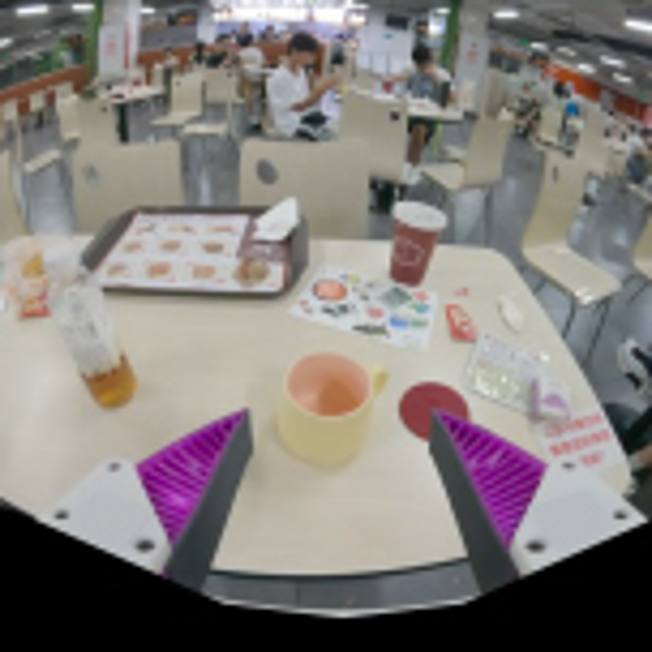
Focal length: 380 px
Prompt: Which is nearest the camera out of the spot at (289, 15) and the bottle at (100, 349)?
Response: The bottle at (100, 349).

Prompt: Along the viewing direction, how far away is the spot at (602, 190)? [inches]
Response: 153.4 in.

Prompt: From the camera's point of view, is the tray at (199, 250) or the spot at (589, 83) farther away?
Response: The spot at (589, 83).

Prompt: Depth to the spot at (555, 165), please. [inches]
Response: 46.9 in.

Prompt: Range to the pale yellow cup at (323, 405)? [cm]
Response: 43.5 cm.

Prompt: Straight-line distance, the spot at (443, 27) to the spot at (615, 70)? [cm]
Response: 394.4 cm.

